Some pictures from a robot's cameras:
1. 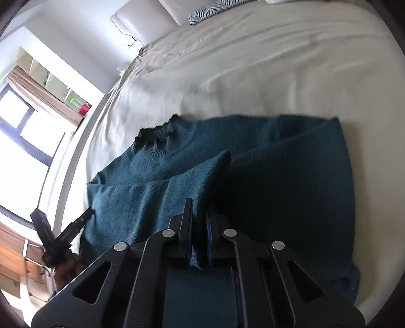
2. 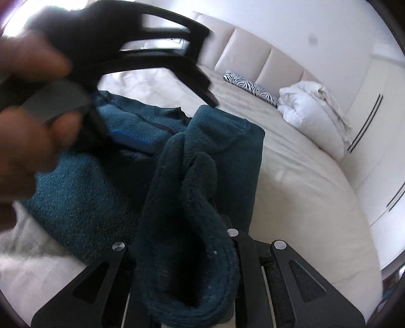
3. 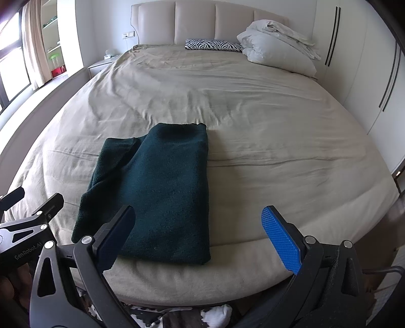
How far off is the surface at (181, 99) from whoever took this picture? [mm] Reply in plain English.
580 millimetres.
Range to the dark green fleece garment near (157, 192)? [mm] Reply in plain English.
Approximately 290 millimetres.
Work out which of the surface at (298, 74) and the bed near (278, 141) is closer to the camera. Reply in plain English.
Looks like the bed near (278, 141).
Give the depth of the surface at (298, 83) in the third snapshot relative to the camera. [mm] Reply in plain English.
Estimated at 837 millimetres.
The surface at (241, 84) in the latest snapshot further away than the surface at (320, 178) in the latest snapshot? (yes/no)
Yes.
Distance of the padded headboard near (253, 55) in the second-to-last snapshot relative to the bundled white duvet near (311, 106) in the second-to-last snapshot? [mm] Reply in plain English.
It's about 948 millimetres.
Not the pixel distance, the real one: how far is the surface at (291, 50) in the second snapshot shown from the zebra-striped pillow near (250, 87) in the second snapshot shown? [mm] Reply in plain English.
About 855 millimetres.
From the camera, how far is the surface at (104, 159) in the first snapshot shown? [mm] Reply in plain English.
382 millimetres or so.
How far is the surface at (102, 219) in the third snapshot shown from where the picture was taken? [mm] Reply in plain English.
Close to 260 millimetres.
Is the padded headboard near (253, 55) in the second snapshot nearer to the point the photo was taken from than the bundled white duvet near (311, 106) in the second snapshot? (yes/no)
No.
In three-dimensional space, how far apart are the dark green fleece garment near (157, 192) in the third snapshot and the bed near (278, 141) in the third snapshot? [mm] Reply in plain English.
I'd say 394 millimetres.
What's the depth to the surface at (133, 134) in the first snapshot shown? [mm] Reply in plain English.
Roughly 335 millimetres.
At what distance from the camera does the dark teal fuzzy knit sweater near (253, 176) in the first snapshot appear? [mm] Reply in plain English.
It's 146 millimetres away.
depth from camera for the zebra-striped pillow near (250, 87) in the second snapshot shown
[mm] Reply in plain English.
I'd say 1283 millimetres.
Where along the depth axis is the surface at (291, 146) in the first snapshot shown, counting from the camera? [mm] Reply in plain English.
It's 136 millimetres away.
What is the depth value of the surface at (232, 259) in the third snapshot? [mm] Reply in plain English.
Approximately 253 millimetres.
